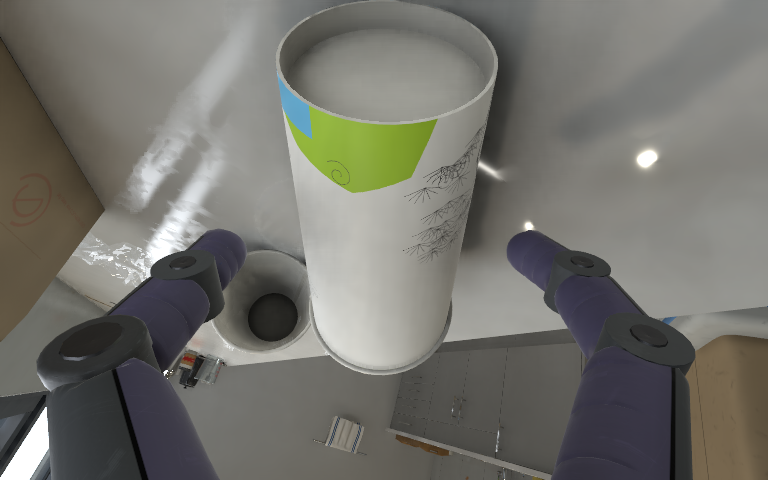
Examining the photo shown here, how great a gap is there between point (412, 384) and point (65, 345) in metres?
3.783

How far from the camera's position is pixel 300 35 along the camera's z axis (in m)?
0.107

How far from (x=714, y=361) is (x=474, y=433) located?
2.484 m

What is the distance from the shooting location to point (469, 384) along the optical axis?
9.396 ft

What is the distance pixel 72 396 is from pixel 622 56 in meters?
0.160

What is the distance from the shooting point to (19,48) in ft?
0.602

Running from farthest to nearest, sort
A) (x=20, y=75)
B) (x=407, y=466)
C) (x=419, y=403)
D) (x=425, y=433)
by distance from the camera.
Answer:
(x=407, y=466)
(x=419, y=403)
(x=425, y=433)
(x=20, y=75)

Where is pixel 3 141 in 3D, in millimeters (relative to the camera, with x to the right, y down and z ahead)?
(-218, -56, 209)

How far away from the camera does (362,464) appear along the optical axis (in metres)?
3.384

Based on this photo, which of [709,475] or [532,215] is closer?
[532,215]

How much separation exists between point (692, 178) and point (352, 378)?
147.09 inches

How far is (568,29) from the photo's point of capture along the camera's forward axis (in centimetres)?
10.8

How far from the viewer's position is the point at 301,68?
0.107 meters

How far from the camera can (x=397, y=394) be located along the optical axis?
3.744 m

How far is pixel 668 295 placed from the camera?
0.221 m

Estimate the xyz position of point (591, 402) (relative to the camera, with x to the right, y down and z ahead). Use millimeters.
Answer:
(40, 31, 70)

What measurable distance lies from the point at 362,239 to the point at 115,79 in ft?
0.549

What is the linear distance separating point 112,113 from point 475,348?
318.3 centimetres

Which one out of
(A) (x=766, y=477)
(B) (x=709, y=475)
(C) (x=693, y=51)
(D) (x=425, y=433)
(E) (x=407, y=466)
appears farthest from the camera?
(E) (x=407, y=466)

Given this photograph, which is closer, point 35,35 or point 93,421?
point 93,421

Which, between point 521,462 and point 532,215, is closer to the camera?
point 532,215

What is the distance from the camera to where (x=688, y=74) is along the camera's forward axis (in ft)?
0.360

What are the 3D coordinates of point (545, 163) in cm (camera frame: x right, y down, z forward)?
(6.9, -3.3, 15.6)
